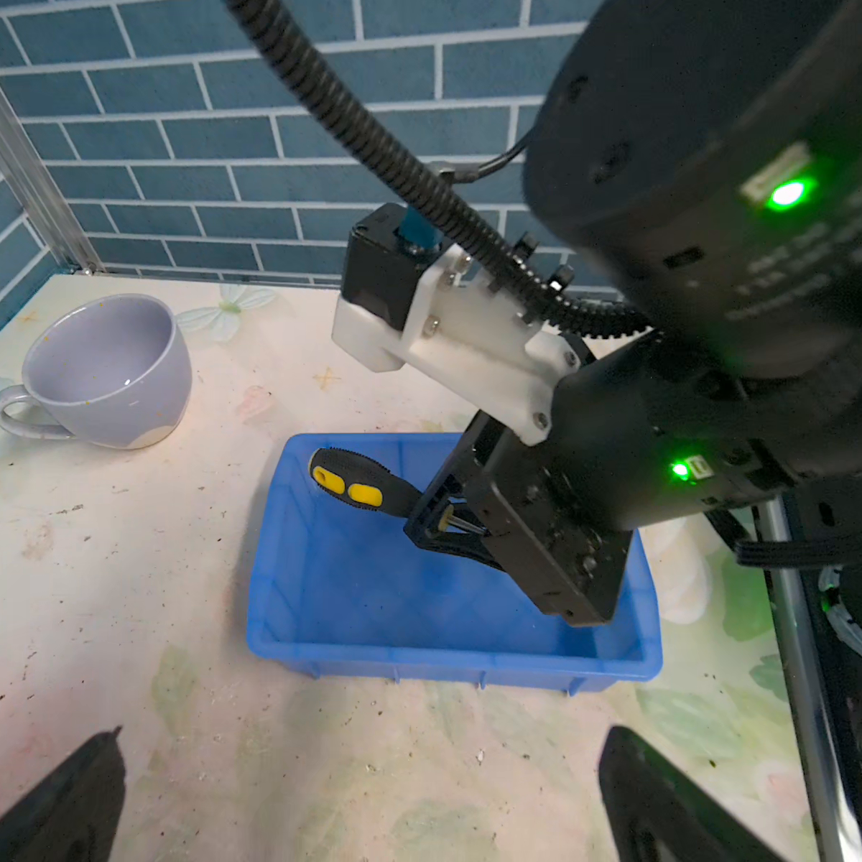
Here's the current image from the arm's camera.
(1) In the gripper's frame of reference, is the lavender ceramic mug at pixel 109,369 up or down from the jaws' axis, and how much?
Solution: down: 36 mm
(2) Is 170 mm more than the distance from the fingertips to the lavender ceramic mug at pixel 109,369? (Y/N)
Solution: N
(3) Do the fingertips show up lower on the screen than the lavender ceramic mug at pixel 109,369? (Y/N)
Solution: Y
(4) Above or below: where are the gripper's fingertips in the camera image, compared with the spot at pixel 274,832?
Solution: above
